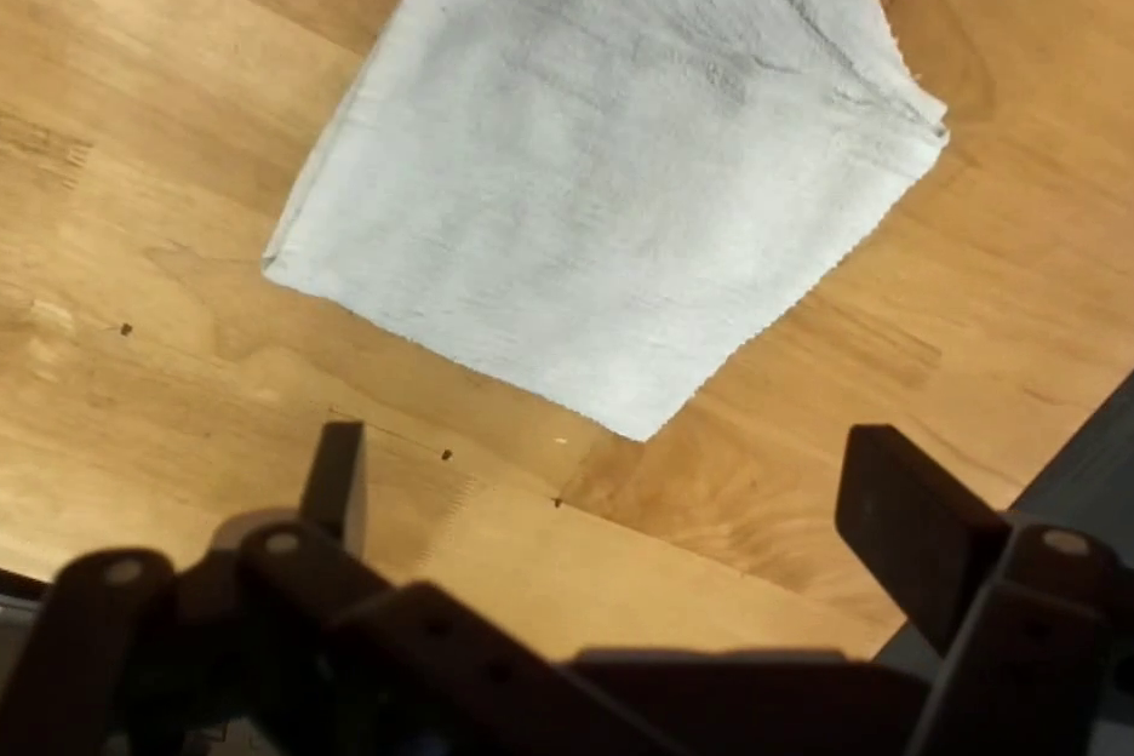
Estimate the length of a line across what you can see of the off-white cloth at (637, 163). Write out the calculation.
True size ≈ 22.3 cm
Edges: (386, 24), (828, 269)
Size in pixels = √((828 - 386)² + (269 - 24)²) = 505 px
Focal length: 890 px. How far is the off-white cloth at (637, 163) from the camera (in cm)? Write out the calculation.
Depth = focal length × true size / size in pixels = 890 × 22.3 / 505 = 39.3 cm
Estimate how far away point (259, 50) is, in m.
0.348
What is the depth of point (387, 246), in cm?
37.9
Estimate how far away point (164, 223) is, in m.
0.375
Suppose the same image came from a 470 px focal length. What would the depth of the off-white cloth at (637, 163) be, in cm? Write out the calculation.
Depth = focal length × true size / size in pixels = 470 × 22.3 / 505 = 20.8 cm
